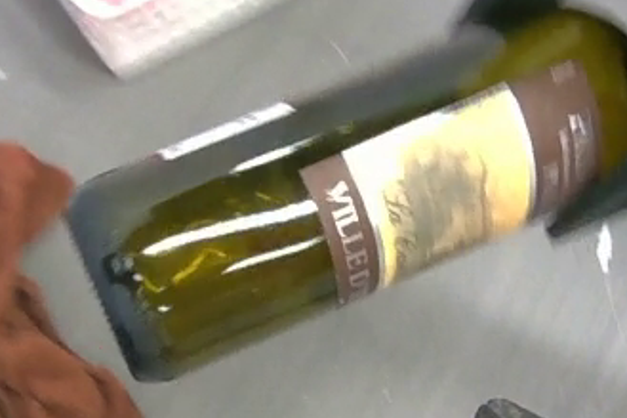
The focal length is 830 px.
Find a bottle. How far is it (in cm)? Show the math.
Location: (323, 197)
Edge pixels: (368, 77), (445, 258)
Size in pixels = sqrt((445 - 368)^2 + (258 - 77)^2) = 197 px
Real size: about 6.4 cm
Depth = focal length * real size / size in pixels = 830 * 6.4 / 197 = 27.0 cm
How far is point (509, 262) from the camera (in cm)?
55.9
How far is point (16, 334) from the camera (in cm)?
50.0
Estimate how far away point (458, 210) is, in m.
0.264
